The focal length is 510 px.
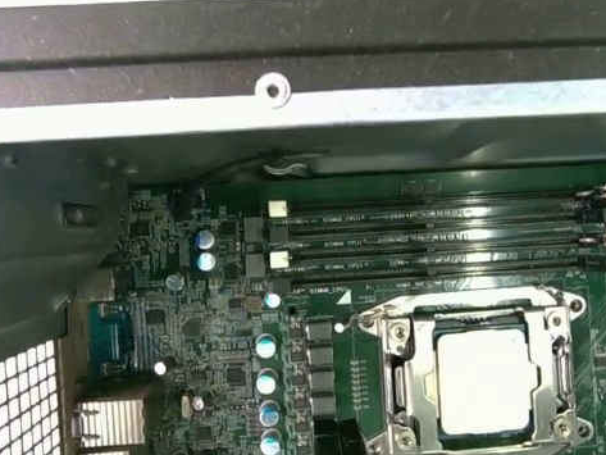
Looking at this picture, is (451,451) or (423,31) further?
(451,451)

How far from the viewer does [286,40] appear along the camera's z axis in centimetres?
7.1

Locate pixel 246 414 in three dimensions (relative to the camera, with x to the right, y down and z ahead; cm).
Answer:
(-2.4, 8.0, 21.8)

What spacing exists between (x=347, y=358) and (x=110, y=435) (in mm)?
98

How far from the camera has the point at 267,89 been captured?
7.3cm

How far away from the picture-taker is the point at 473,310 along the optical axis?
21.8cm

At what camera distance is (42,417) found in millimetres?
169

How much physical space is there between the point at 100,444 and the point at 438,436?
0.446 ft

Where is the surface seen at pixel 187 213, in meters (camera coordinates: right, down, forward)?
(-0.049, -0.006, 0.218)

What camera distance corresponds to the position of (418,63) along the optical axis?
0.073m

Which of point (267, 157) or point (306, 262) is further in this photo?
point (306, 262)

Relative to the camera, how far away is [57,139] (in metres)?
0.072

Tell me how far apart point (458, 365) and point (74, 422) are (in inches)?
6.00

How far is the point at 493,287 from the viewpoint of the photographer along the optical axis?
220 mm

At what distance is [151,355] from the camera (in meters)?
0.217

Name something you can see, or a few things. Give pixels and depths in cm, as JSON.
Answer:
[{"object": "cpu cover", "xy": [409, 373], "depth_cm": 21.4}]

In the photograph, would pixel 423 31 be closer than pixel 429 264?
Yes

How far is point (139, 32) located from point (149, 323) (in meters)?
0.166
